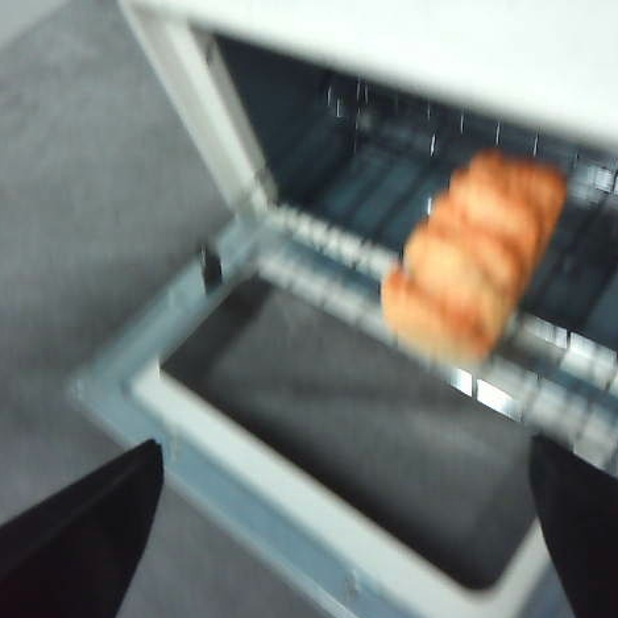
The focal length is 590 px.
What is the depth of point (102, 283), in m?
0.441
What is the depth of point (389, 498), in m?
0.324
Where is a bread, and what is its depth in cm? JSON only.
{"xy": [473, 257], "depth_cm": 26.3}
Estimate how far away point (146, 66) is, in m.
0.579
